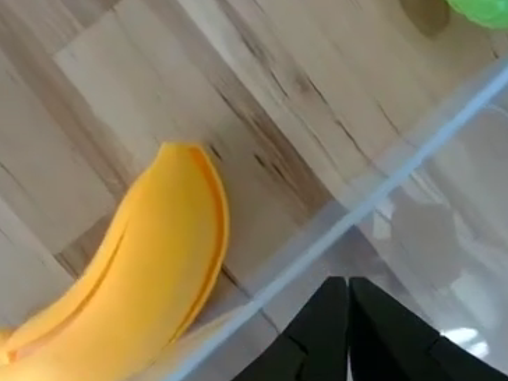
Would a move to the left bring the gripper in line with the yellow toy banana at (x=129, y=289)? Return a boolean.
true

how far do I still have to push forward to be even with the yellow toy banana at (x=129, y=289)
Around 2 centimetres to go.

